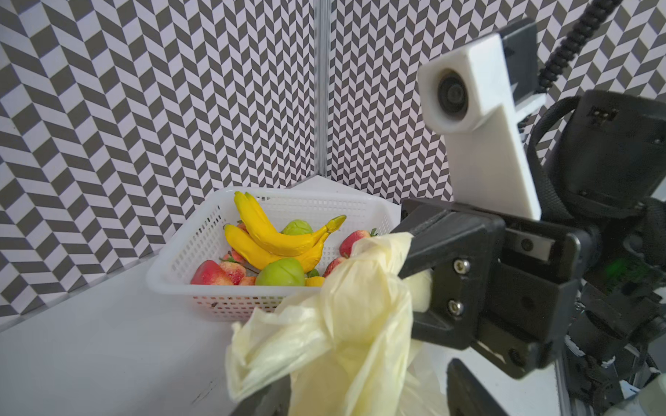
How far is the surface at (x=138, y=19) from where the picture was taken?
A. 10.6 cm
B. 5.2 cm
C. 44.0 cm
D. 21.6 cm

C

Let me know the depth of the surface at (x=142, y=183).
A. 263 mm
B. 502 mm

B

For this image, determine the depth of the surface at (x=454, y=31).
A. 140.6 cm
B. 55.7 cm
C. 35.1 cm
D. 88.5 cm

B

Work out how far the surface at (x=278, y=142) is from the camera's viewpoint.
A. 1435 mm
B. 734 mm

B

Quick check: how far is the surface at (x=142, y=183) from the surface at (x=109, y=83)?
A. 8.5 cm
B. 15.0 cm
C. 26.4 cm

B

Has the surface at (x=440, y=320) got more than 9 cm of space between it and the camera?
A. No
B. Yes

B

